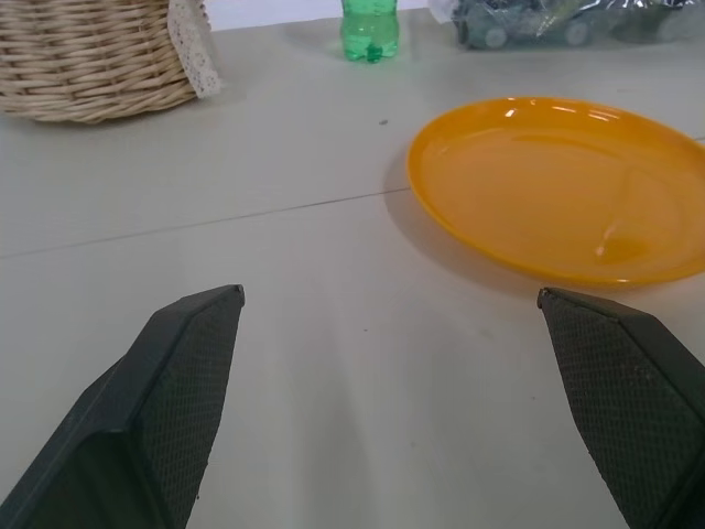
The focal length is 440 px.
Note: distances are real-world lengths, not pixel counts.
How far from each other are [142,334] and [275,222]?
220 millimetres

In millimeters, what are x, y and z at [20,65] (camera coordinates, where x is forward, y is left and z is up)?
(387, 298, 182)

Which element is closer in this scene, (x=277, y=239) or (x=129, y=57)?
(x=277, y=239)

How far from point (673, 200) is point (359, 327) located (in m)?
0.229

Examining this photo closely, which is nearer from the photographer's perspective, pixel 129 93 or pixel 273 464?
pixel 273 464

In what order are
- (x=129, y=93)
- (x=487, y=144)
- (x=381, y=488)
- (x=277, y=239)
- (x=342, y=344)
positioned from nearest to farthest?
(x=381, y=488) < (x=342, y=344) < (x=277, y=239) < (x=487, y=144) < (x=129, y=93)

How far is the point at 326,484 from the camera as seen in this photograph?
0.537ft

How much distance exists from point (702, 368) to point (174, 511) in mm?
82

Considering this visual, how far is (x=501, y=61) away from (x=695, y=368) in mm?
487

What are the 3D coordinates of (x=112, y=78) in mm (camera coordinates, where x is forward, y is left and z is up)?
(391, 217, 172)

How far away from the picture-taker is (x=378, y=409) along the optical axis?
186mm

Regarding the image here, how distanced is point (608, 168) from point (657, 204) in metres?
0.046

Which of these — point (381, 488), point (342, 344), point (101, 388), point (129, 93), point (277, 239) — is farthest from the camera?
point (129, 93)

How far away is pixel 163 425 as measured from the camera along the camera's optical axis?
6.3 centimetres

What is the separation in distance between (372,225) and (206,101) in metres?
0.261

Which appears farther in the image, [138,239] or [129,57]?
[129,57]

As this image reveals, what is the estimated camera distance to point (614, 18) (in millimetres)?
468

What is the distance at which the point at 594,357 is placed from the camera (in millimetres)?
80

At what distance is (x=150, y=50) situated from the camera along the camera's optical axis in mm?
390

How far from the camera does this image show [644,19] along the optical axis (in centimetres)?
46.8

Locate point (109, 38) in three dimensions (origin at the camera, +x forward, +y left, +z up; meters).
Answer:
(0.376, 0.211, 0.201)

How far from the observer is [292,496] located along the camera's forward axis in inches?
6.31

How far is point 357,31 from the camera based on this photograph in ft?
1.559
